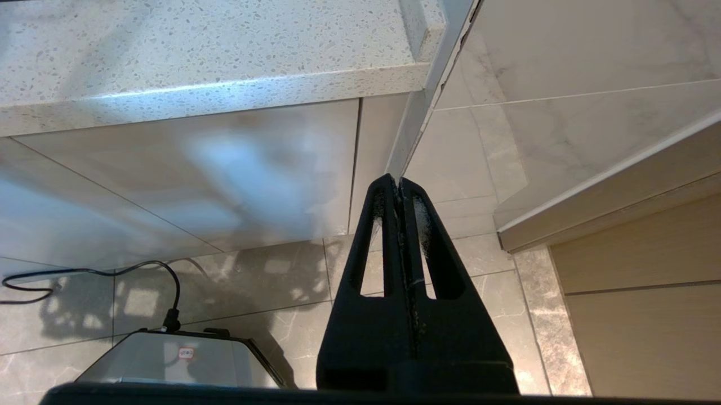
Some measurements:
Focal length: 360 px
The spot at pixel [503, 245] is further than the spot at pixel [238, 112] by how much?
roughly 32.7 inches

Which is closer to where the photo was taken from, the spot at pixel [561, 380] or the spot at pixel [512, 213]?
the spot at pixel [512, 213]

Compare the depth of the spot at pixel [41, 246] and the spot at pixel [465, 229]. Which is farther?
the spot at pixel [465, 229]

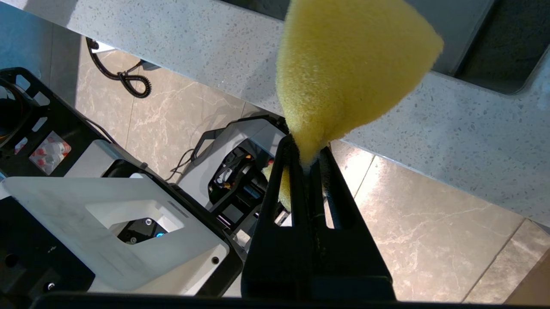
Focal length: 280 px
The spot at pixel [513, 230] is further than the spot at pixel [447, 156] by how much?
roughly 32.8 inches

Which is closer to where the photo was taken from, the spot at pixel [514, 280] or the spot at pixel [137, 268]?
the spot at pixel [137, 268]

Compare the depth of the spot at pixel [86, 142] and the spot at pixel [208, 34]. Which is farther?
the spot at pixel [86, 142]

